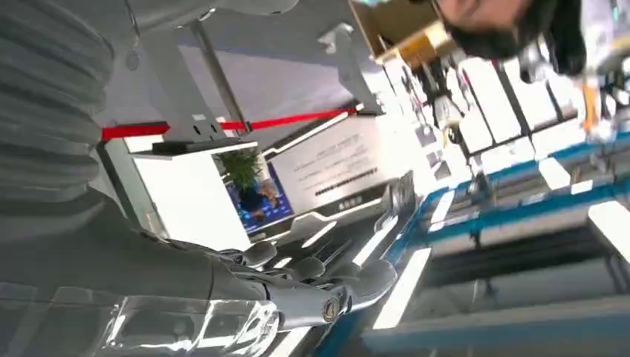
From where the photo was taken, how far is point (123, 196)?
10.978 ft

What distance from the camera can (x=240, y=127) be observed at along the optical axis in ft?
6.43
